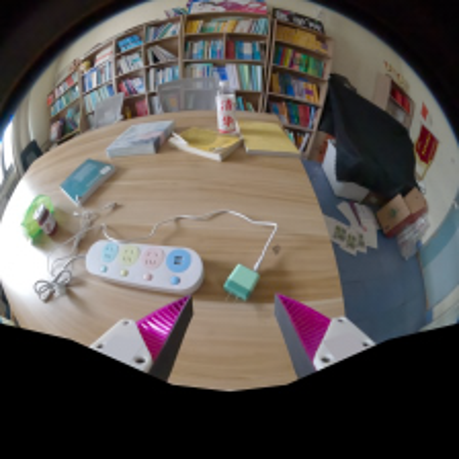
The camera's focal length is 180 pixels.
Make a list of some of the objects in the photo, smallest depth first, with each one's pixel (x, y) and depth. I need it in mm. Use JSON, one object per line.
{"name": "green charger", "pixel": [242, 281], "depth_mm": 254}
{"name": "teal book", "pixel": [91, 175], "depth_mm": 423}
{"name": "plastic water bottle", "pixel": [226, 99], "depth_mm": 454}
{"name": "yellow book", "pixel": [197, 140], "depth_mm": 516}
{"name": "yellow book", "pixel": [261, 138], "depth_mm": 558}
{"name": "gray chair", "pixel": [185, 95], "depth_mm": 1042}
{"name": "gray chair", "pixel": [107, 111], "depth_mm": 1258}
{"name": "yellow book", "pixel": [275, 85], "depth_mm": 1283}
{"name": "cardboard box", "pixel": [355, 191], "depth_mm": 1422}

